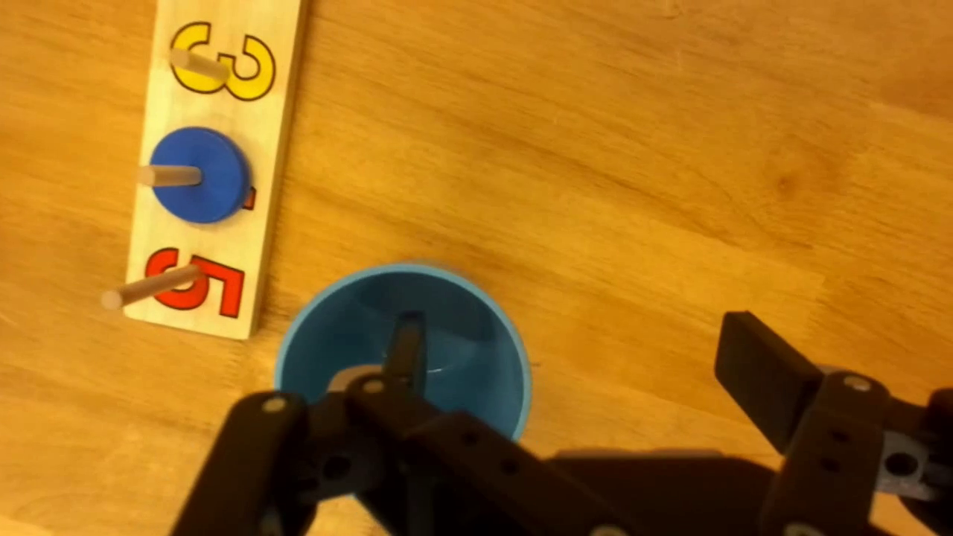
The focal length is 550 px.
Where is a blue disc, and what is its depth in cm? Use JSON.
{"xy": [215, 197], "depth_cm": 22.6}
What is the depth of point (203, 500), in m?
0.082
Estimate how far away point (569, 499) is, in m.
0.074
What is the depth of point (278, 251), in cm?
24.9
